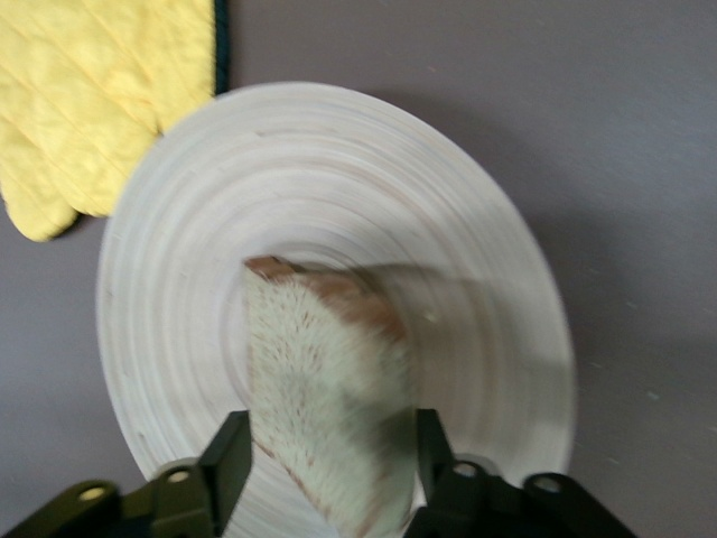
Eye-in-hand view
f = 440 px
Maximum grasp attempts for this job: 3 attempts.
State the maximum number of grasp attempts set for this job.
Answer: The maximum is 3 grasp attempts.
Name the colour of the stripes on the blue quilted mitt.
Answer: The quilted mitt is yellow, with no coloured stripes.
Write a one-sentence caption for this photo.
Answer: A robot gripper reaches around a piece of bread on a round, pale plate.
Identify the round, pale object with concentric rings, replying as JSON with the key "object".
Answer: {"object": "plate"}
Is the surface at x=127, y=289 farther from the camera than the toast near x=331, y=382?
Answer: Yes
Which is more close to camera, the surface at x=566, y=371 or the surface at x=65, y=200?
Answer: The surface at x=566, y=371
